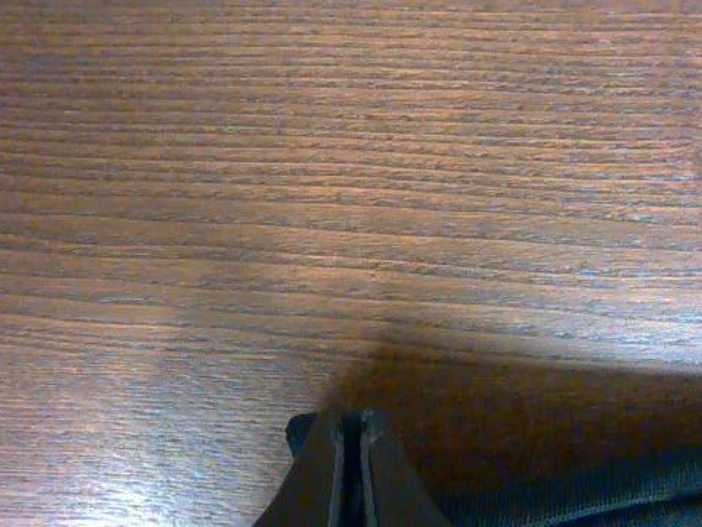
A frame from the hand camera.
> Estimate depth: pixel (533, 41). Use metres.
0.123 m
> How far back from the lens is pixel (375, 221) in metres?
0.129 m
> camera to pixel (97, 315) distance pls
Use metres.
0.137 m
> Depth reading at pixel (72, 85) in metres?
0.131 m
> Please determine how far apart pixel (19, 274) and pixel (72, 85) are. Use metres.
0.056 m
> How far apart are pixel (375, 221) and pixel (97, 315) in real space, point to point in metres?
0.084 m
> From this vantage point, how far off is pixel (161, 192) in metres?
0.132 m
